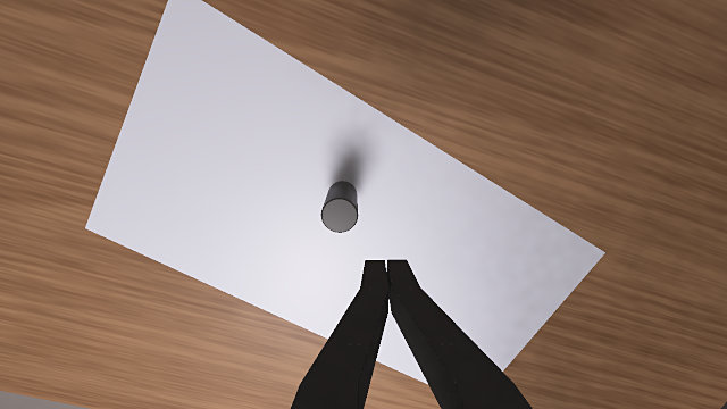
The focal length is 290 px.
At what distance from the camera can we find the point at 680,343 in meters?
0.330

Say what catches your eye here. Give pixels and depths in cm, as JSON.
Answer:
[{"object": "cylinder", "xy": [340, 207], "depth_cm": 20.8}]

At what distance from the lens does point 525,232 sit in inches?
11.23

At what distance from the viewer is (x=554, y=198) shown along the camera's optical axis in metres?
0.277

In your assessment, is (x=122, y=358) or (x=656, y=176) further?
(x=122, y=358)

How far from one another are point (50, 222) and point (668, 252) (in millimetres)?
595

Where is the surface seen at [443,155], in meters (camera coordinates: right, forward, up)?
(0.071, 0.262, 0.044)

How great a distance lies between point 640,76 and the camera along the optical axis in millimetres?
249

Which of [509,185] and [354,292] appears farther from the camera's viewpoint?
[354,292]

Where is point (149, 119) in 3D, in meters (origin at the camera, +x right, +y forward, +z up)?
(-0.179, 0.245, 0.071)

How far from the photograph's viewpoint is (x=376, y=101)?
248mm

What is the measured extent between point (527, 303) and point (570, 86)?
0.213 metres

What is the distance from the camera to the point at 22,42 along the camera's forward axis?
0.227 metres

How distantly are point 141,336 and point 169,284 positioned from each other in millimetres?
72

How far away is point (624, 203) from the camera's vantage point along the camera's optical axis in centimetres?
28.1

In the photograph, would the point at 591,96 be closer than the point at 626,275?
Yes

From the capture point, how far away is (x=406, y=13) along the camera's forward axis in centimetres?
23.0

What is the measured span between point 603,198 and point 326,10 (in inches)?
11.78
